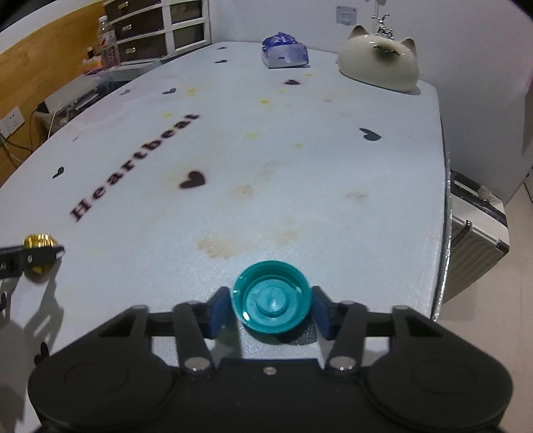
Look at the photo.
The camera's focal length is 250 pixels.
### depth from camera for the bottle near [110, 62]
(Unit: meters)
0.595 meters

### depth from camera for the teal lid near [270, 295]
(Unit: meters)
0.136 meters

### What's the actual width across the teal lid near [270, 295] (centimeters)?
4.3 centimeters

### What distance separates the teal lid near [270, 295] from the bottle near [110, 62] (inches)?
39.0 inches

